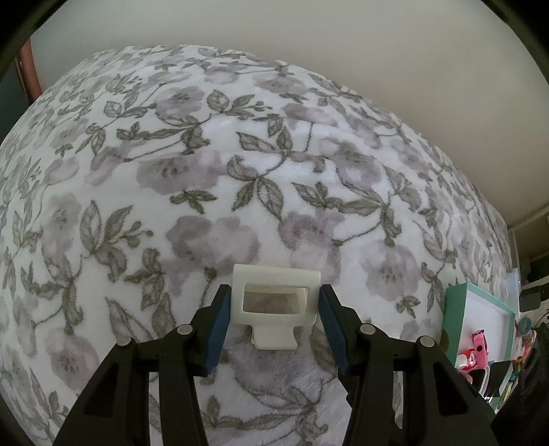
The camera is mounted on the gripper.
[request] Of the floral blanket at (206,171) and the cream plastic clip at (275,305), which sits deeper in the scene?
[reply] floral blanket
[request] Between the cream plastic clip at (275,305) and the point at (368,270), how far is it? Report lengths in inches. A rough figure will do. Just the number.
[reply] 4
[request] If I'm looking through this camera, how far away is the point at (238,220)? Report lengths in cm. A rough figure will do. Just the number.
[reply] 16
